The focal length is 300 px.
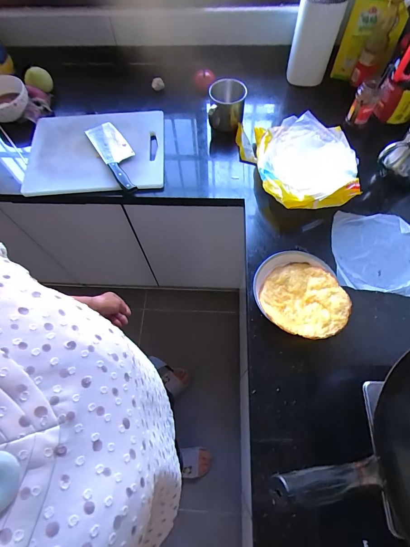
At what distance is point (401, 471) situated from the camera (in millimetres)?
532

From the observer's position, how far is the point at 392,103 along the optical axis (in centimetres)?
83.2

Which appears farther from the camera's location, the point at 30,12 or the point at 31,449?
the point at 30,12

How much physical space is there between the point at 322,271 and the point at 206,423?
89.8 centimetres

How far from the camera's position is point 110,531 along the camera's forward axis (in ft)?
0.57

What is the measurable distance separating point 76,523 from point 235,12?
116.4 cm

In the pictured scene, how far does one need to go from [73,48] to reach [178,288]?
985mm

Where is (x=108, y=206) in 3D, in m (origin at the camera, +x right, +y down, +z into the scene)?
(-0.276, -0.193, 0.859)

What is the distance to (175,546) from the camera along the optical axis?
3.490 feet

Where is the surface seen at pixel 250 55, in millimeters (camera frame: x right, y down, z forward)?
(159, -760, 1046)

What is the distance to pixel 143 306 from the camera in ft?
4.70

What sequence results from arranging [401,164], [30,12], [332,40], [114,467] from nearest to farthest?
[114,467]
[401,164]
[30,12]
[332,40]

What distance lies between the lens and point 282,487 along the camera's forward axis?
1.020 ft

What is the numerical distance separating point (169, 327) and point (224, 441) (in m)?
0.53

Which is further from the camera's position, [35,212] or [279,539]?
[35,212]

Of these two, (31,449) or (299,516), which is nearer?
(31,449)

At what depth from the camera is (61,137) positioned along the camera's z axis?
857 millimetres

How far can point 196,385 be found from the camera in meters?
1.30

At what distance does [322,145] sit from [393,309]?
465 millimetres

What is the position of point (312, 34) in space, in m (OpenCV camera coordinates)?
(0.337, -0.745, 0.935)

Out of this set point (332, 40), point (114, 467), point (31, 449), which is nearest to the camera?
point (31, 449)

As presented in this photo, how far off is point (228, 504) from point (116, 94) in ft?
5.06

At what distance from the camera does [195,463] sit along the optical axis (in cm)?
115.7
